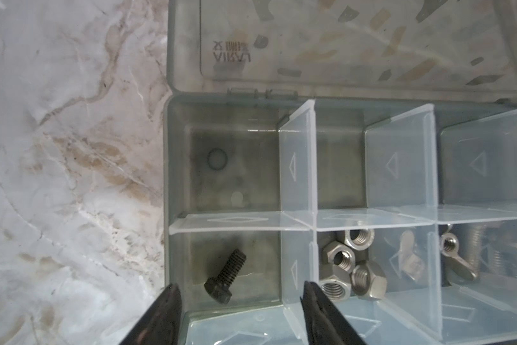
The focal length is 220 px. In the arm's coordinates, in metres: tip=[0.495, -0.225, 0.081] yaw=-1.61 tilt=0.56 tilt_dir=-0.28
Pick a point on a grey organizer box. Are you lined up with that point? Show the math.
Grey organizer box: pixel (391, 157)
Spot straight below the gripper: (232, 257)
Gap right in the picture ~ 0.106 m
Gap up in the picture ~ 0.063 m
Picture right, in the arm's axes = (cos(yaw), sin(yaw)) = (cos(-1.61), sin(-1.61)) = (-0.039, -0.999)
Picture up, in the arm's axes = (-sin(yaw), cos(yaw)) = (0.999, -0.039)
Move = gap right * picture right + gap up * picture up = 0.106 * (-0.039, -0.999) + 0.063 * (0.999, -0.039) = (0.059, -0.108) m
Goal = tip + move = (0.495, -0.225) + (0.059, -0.108) = (0.554, -0.333) m
Length of the move = sqrt(0.059**2 + (-0.108)**2) = 0.123 m
Lined up (within 0.02 m)? 0.123 >= 0.02, so no
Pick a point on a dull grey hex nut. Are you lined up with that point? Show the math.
Dull grey hex nut: pixel (367, 277)
Spot straight below the gripper: (232, 257)
Gap right in the picture ~ 0.094 m
Gap up in the picture ~ -0.013 m
Picture right, in the arm's axes = (cos(yaw), sin(yaw)) = (cos(-1.61), sin(-1.61)) = (-0.039, -0.999)
Picture up, in the arm's axes = (-sin(yaw), cos(yaw)) = (0.999, -0.039)
Move = gap right * picture right + gap up * picture up = 0.094 * (-0.039, -0.999) + (-0.013) * (0.999, -0.039) = (-0.017, -0.093) m
Goal = tip + move = (0.495, -0.225) + (-0.017, -0.093) = (0.478, -0.318) m
Length of the move = sqrt((-0.017)**2 + (-0.093)**2) = 0.095 m
Lined up (within 0.02 m)? 0.095 >= 0.02, so no
